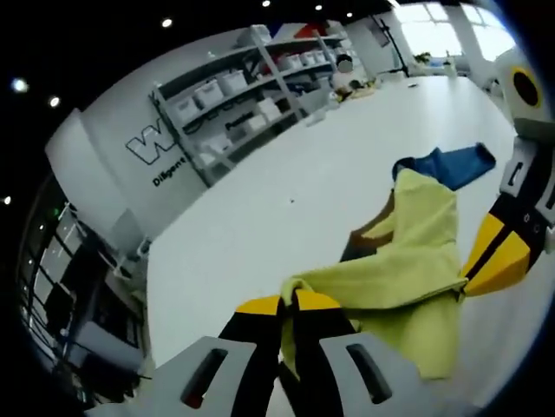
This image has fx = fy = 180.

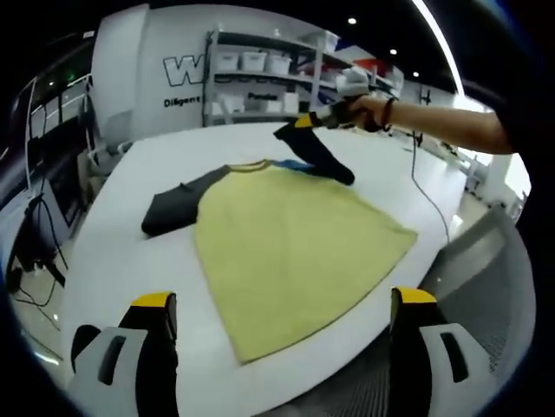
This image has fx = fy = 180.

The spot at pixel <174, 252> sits 0.23 meters from the camera.
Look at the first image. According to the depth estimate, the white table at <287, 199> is 0.44 meters from the camera.
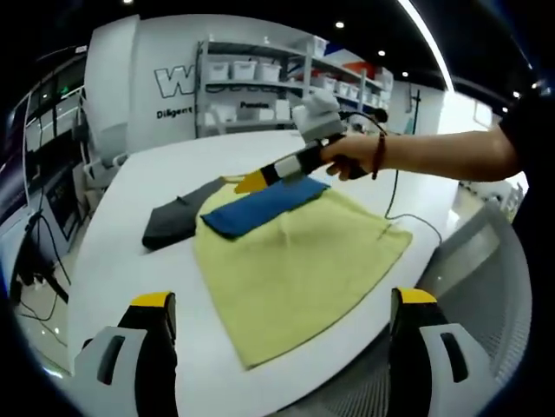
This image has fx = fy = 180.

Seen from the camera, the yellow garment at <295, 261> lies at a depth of 0.26 meters.
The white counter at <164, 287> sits 0.20 meters from the camera.
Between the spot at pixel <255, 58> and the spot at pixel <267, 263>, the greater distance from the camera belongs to the spot at pixel <255, 58>.
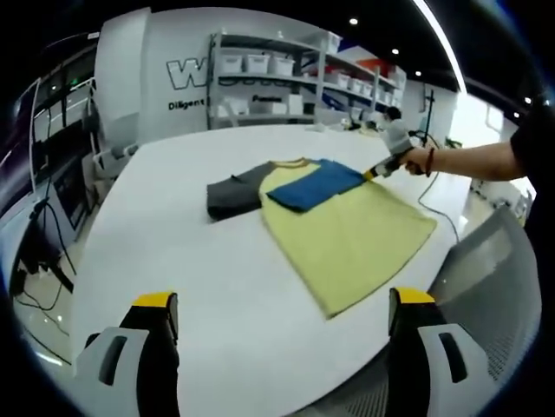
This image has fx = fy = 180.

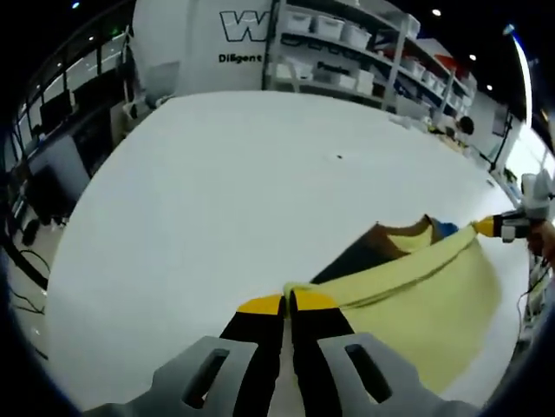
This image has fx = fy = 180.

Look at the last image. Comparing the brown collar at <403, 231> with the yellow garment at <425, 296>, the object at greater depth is the brown collar.
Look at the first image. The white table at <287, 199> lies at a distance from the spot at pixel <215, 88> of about 1.94 meters.
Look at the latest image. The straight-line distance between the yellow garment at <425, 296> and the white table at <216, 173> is 0.30 meters.
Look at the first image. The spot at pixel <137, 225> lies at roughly 1.46 meters from the camera.
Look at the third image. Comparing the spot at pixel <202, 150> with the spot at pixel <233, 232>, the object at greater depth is the spot at pixel <202, 150>.
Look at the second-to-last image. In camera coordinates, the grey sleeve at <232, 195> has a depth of 0.35 meters.
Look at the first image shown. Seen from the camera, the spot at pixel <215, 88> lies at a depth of 1.66 meters.
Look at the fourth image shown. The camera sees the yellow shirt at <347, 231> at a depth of 0.30 meters.
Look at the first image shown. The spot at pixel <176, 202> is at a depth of 2.18 meters.
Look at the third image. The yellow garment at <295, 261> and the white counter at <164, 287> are 0.19 meters apart.
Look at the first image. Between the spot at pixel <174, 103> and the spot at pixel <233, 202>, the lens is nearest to the spot at pixel <233, 202>.
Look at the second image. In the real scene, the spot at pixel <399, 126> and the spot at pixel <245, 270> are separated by 0.36 meters, point to point.
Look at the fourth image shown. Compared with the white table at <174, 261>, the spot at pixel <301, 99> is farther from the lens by 2.15 meters.
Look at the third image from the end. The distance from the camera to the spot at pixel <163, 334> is 0.06 meters.
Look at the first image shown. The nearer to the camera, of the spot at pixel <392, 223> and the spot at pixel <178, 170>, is the spot at pixel <392, 223>.
